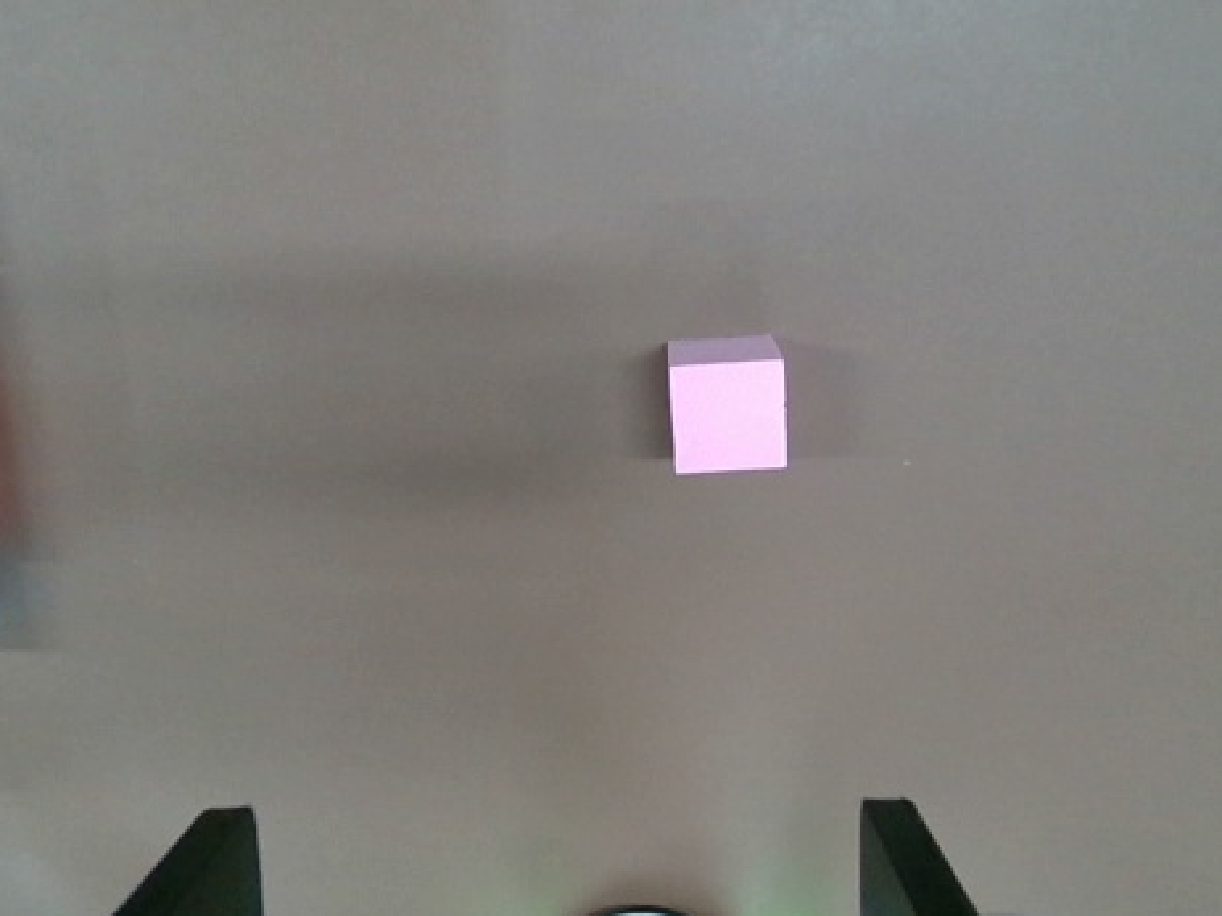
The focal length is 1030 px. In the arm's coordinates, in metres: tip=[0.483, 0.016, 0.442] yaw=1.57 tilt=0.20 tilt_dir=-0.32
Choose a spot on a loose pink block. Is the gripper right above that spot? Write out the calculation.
Loose pink block: at (729, 407)
Where the gripper would land: (650, 321)
Error right in the image ≈ 0.044 m
Error up in the image ≈ -0.036 m
Image right, in the arm's axes = (cos(yaw), sin(yaw)) = (cos(1.57), sin(1.57)) = (0.001, 1.000)
Image up, in the arm's axes = (-sin(yaw), cos(yaw)) = (-1.000, 0.001)
Move = error right × image right + error up × image up = 0.044 × (0.001, 1.000) + (-0.036) × (-1.000, 0.001) = (0.036, 0.044) m
New position = tip + move = (0.483, 0.016) + (0.036, 0.044) = (0.519, 0.060) m
Length of the move = √(0.036² + 0.044²) = 0.057 m
Lined up (within 0.02 m)? 0.057 ≥ 0.02, so no
